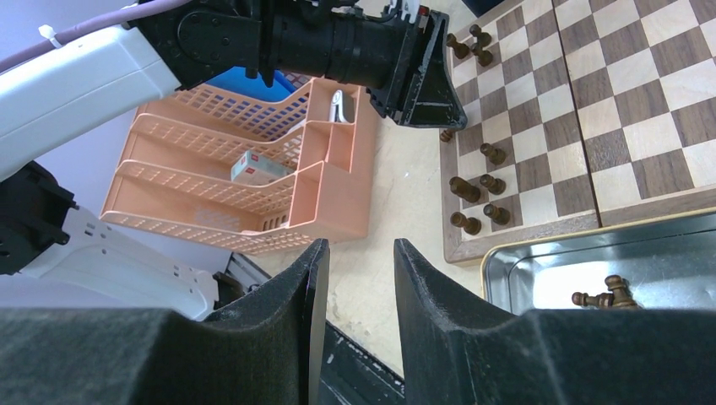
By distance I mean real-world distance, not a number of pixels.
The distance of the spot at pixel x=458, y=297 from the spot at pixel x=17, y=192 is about 40 cm.
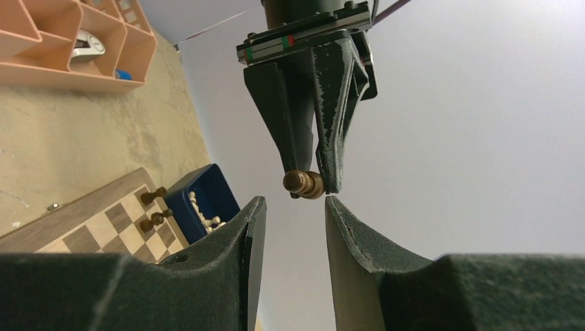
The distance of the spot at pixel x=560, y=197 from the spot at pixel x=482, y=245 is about 19 cm.
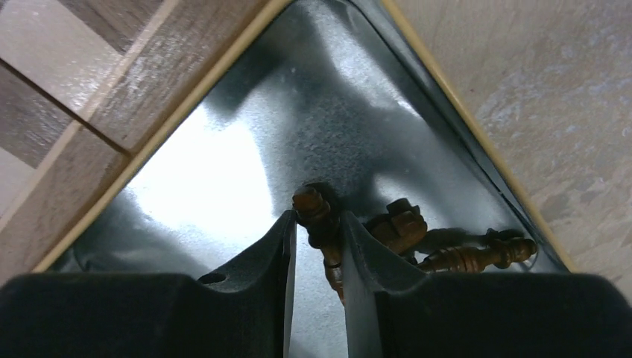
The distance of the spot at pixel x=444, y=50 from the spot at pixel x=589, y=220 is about 13 cm.
